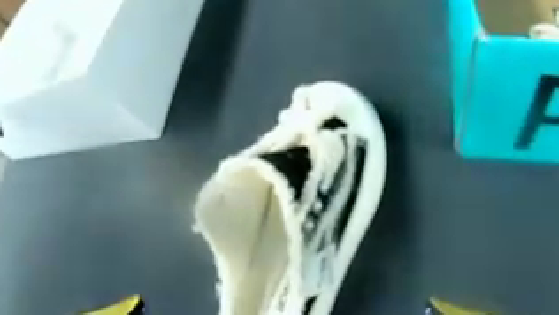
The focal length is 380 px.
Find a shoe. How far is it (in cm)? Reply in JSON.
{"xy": [287, 216], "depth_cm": 23.3}
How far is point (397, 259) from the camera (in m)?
0.30
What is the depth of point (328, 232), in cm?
27.6
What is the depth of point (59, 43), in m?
0.63
